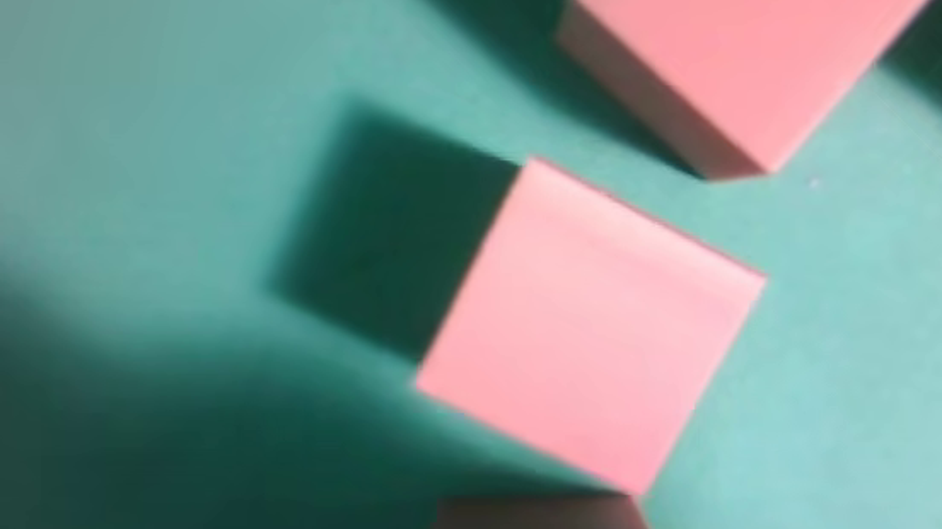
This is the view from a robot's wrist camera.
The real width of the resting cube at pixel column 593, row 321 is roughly 30 mm.
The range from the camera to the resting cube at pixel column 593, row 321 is 95 mm.
